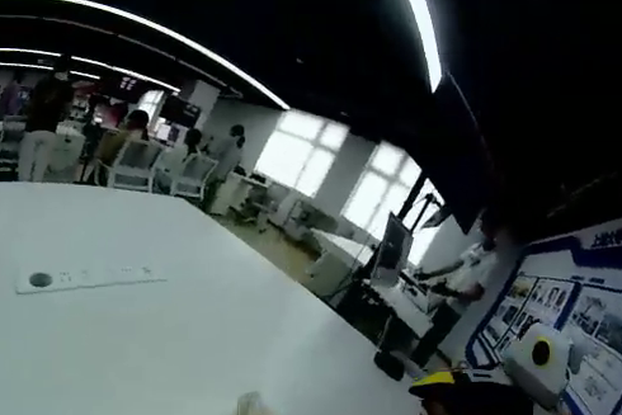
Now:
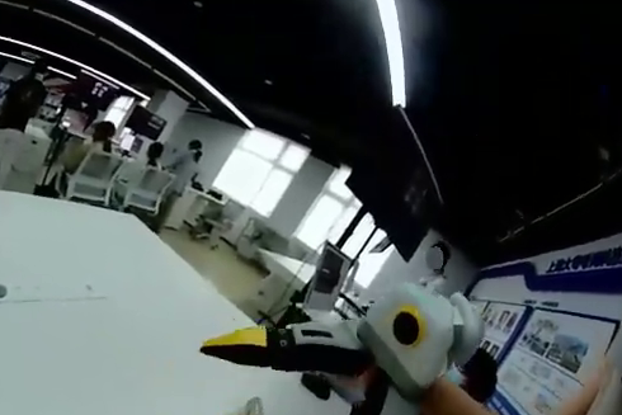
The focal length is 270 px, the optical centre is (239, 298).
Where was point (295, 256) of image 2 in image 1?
[344, 236]
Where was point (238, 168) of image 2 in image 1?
[278, 150]
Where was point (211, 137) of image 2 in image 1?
[248, 122]
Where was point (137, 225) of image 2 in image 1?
[188, 207]
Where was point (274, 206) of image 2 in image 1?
[319, 186]
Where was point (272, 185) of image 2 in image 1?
[314, 166]
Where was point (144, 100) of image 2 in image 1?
[174, 92]
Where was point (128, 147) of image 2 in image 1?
[165, 137]
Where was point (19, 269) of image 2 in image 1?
[64, 255]
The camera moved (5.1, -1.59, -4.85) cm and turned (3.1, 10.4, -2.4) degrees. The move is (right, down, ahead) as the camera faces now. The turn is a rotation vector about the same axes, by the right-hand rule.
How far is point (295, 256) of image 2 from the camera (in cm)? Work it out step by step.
Same point in image 1: (344, 236)
Lens distortion: too large to triangulate
Depth ~ 487.5 cm
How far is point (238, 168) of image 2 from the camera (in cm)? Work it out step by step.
Same point in image 1: (278, 150)
Lens distortion: too large to triangulate
Depth ~ 535.8 cm
